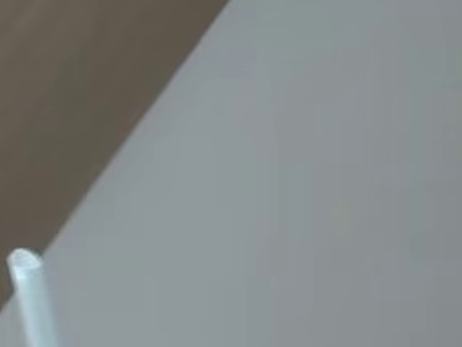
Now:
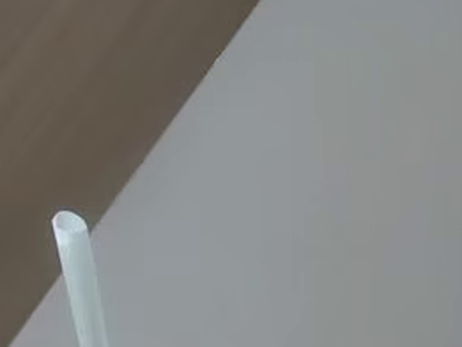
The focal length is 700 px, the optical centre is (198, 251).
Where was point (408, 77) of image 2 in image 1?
[358, 97]
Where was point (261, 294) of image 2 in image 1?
[217, 307]
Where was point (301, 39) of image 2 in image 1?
[256, 59]
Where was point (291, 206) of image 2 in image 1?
[246, 221]
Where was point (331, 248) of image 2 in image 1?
[285, 262]
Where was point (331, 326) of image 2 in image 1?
[285, 338]
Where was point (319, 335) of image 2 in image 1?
out of view
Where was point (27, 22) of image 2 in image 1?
out of view
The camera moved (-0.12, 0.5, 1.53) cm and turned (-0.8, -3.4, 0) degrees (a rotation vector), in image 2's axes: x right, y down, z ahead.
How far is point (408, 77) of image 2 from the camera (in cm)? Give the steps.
Same point in image 1: (358, 97)
Lens distortion: small
Corrected for the turn = (358, 97) rotated by (0.8, 3.4, 0) degrees = (403, 84)
Disparity in y = 84 − 77 = 7 px, too small to triangulate
Depth ≈ 73.3 cm
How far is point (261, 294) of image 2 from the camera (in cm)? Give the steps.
Same point in image 1: (217, 307)
Lens distortion: small
Corrected for the turn = (217, 307) rotated by (0.8, 3.4, 0) degrees = (259, 297)
Disparity in y = 297 − 294 = 3 px, too small to triangulate
Depth ≈ 74.1 cm
